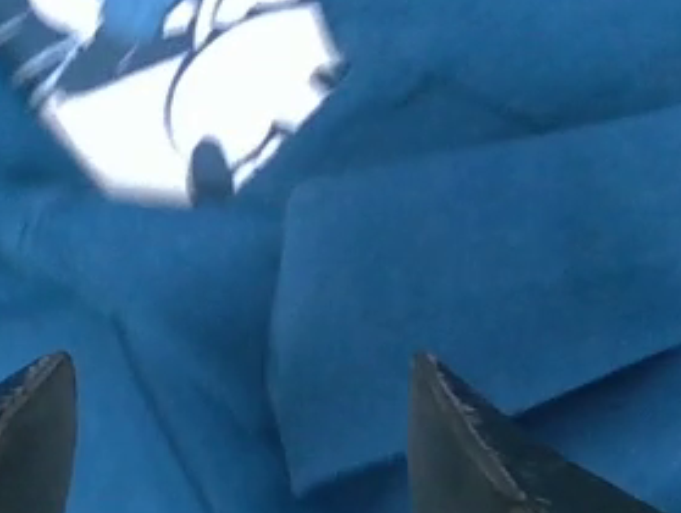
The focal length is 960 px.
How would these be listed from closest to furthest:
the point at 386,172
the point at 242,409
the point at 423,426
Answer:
the point at 423,426, the point at 386,172, the point at 242,409

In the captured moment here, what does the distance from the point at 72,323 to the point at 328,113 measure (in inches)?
2.59

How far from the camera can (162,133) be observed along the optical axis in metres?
0.178

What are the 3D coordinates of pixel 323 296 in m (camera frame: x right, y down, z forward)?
(-0.003, 0.007, 0.174)

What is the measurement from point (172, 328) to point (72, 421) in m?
0.043

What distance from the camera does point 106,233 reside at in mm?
179

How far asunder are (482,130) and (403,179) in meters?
0.016

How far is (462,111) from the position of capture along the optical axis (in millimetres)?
166

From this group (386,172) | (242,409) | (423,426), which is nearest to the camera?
(423,426)

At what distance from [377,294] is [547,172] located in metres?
0.037

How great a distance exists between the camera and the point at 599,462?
0.188 meters

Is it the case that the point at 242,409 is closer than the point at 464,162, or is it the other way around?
the point at 464,162

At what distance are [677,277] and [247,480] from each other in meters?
0.092

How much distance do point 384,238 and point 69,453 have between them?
0.066 m

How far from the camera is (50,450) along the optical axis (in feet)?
0.425

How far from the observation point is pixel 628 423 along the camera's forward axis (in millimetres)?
186

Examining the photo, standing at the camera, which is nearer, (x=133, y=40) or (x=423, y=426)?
(x=423, y=426)

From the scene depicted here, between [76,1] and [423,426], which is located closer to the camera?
[423,426]

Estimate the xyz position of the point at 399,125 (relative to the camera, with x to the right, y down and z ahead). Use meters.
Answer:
(0.010, -0.023, 0.167)

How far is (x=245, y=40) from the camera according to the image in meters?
0.173

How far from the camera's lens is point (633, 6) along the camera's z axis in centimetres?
16.2

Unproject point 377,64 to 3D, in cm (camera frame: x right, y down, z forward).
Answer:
(0.6, -3.3, 16.4)

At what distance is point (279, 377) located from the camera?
181 mm
